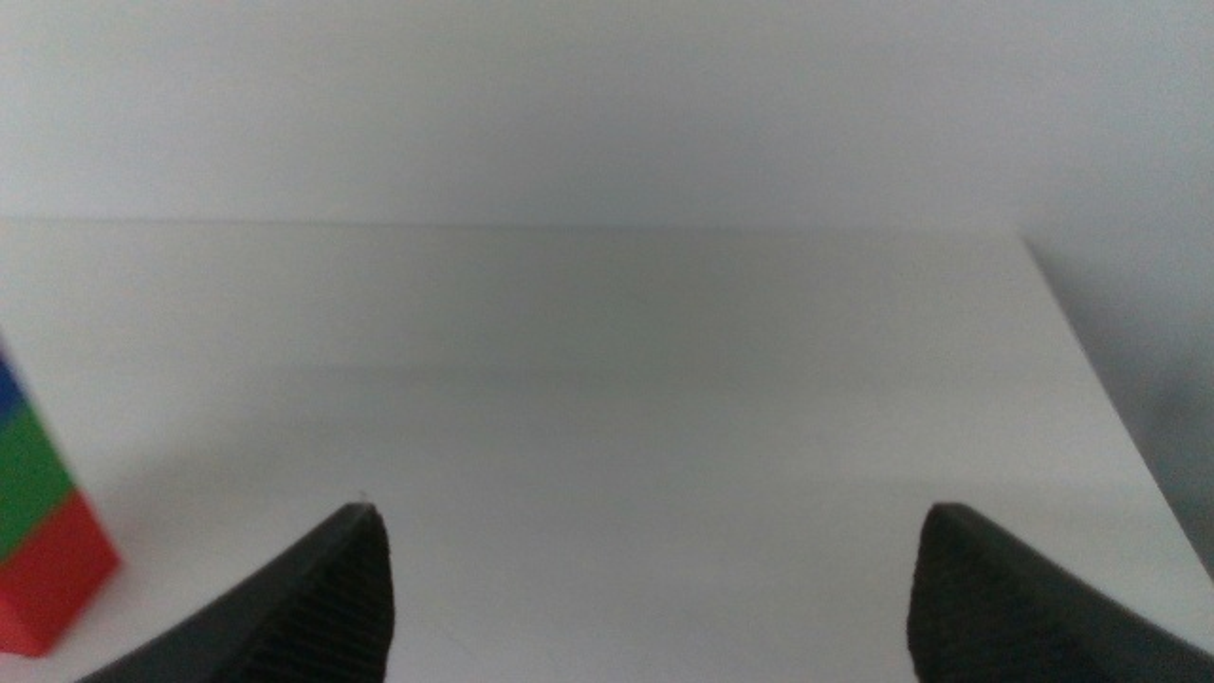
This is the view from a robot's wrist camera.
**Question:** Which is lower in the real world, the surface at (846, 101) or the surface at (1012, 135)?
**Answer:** It's the surface at (1012, 135).

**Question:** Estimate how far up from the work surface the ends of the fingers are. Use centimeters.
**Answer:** I'd estimate 20.0 cm.

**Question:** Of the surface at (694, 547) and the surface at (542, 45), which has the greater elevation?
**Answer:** It's the surface at (542, 45).

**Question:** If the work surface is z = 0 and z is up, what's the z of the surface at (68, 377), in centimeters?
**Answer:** It's 0.0 cm up.

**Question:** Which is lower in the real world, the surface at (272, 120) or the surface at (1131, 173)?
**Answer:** The surface at (1131, 173) is lower.

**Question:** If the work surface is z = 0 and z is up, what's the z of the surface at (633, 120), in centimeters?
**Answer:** It's 8.2 cm up.

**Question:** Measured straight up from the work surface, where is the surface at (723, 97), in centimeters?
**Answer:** It's 9.8 cm up.

